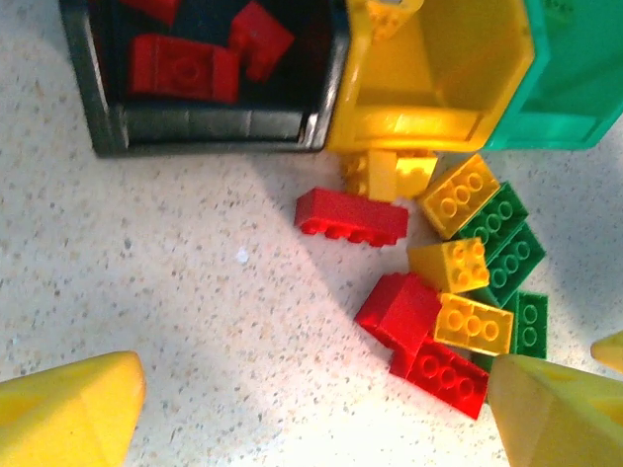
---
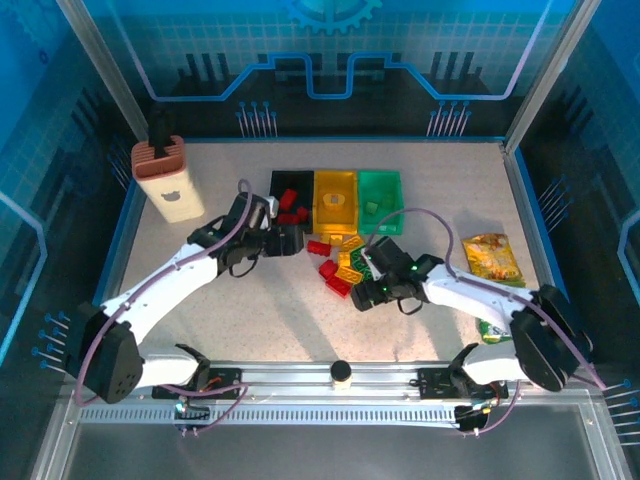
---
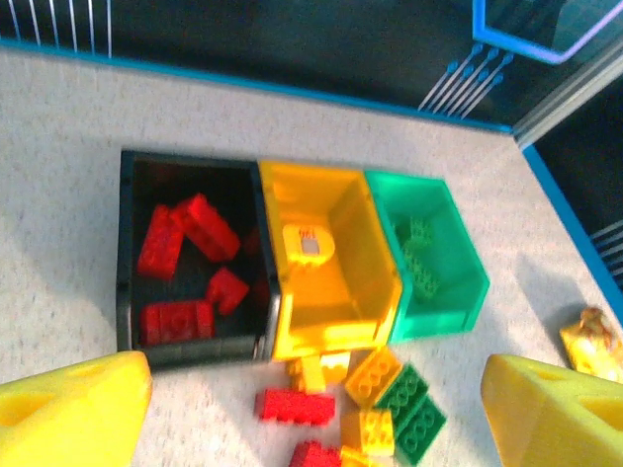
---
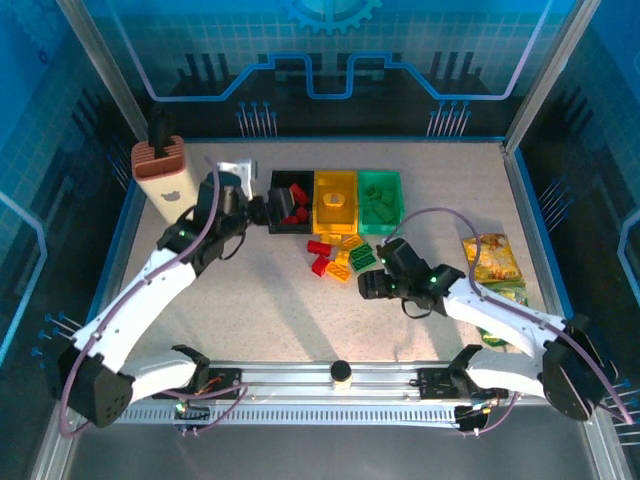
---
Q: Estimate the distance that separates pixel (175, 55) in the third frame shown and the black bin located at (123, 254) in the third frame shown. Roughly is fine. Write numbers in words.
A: three hundred thirty-two millimetres
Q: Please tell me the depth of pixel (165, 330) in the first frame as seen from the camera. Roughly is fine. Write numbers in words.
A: two hundred eleven millimetres
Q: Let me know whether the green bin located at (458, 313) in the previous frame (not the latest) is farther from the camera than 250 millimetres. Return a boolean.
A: true
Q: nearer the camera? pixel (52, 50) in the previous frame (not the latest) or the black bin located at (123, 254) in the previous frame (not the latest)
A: the black bin located at (123, 254) in the previous frame (not the latest)
